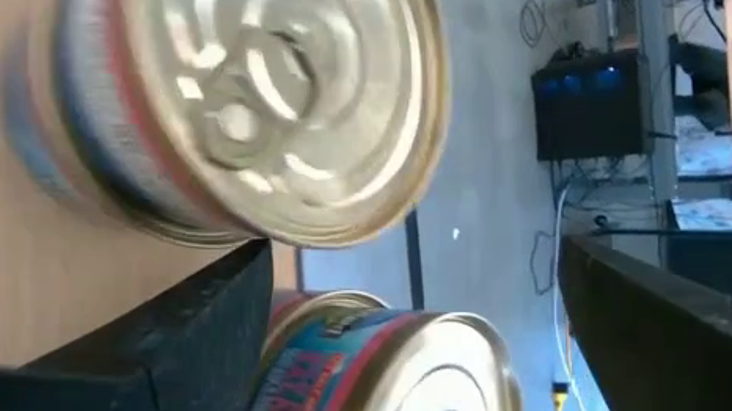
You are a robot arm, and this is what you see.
Next, the distance between pixel (534, 52) and pixel (132, 270). I need it in metres. 2.53 m.
Does pixel (724, 77) or pixel (583, 214) sit farther from the camera? Pixel (583, 214).
What's the camera depth reading for pixel (203, 254) in metres? 0.18 m.
whats closer to the camera pixel (534, 52) or pixel (132, 270) Pixel (132, 270).
camera to pixel (536, 400) distance pls
I need it in metres. 2.30 m.
